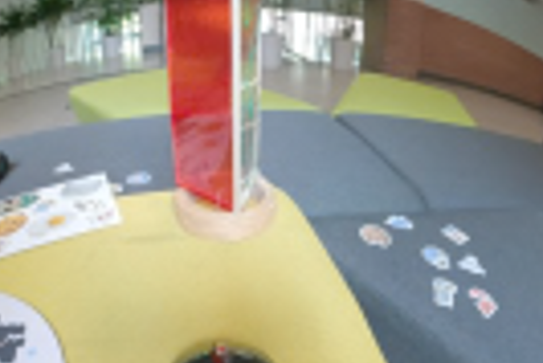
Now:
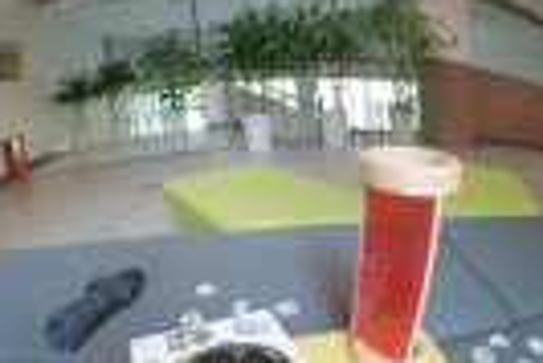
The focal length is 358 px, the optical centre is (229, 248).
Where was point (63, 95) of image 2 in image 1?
[0, 27]
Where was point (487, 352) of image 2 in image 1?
[381, 232]
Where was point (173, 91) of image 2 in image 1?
[110, 18]
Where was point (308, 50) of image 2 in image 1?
out of view
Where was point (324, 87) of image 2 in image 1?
[264, 12]
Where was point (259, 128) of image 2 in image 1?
hidden
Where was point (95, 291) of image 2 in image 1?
out of view
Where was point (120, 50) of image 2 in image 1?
out of view
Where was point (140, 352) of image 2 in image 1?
out of view
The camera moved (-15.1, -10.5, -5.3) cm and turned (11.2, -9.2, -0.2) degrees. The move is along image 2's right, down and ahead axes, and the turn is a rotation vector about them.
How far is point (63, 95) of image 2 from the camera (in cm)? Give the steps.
In image 1: (0, 27)
Lens distortion: too large to triangulate
Depth: about 532.9 cm
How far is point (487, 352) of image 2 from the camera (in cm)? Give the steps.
In image 1: (381, 232)
Lens distortion: too large to triangulate
Depth: about 43.3 cm
